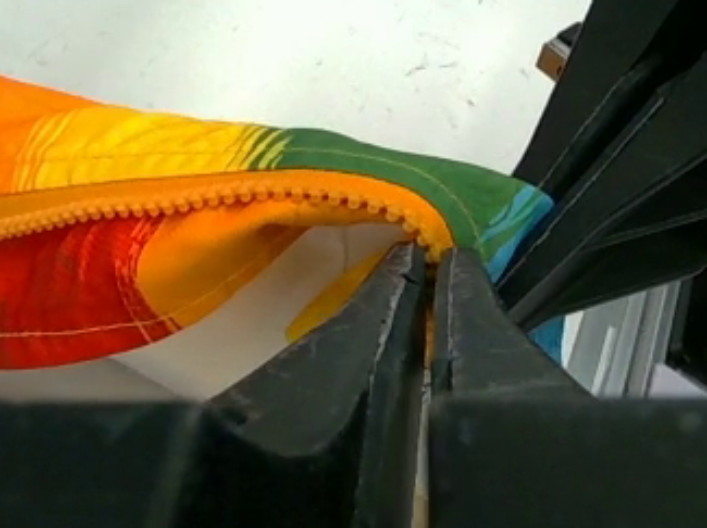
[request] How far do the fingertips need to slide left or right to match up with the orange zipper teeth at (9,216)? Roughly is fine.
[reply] 8 cm left
